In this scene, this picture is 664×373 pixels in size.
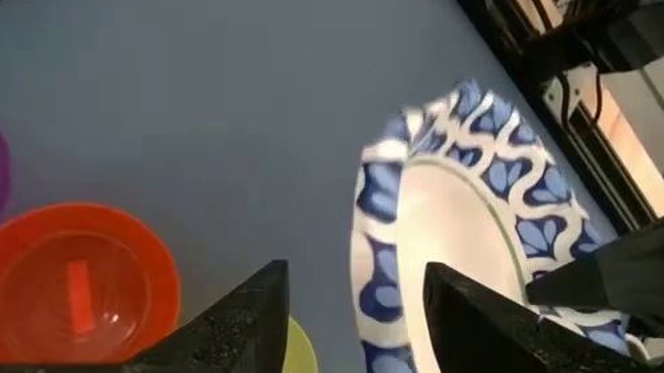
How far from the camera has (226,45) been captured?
1.277ft

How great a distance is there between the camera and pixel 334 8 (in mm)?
468

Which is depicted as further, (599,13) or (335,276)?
(599,13)

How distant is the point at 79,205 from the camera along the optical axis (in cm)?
27.6

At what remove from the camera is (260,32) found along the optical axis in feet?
1.352

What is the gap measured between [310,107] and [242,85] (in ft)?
0.229

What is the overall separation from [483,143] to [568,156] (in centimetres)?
49.3

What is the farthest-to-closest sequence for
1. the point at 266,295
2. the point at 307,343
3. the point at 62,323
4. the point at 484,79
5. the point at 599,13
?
the point at 484,79, the point at 599,13, the point at 307,343, the point at 62,323, the point at 266,295

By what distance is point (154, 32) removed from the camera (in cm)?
35.6

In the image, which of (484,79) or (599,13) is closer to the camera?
(599,13)

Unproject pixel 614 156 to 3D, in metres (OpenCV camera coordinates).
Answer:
(0.418, -0.044, 0.657)

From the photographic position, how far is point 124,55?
33.8 cm

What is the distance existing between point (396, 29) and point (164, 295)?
1.276 feet

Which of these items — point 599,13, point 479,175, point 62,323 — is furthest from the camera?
point 599,13

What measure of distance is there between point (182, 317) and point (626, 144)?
0.692 meters

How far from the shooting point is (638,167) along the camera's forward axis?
2.256 feet

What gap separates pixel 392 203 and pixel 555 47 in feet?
1.721

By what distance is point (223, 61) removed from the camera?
385mm

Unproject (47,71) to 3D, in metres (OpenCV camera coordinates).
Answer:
(-0.206, -0.083, 0.304)

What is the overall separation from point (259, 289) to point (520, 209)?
18.5cm

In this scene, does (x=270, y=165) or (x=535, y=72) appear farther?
(x=535, y=72)

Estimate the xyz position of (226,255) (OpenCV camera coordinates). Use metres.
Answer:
(-0.087, 0.056, 0.345)

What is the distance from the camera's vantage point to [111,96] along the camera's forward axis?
0.325 meters
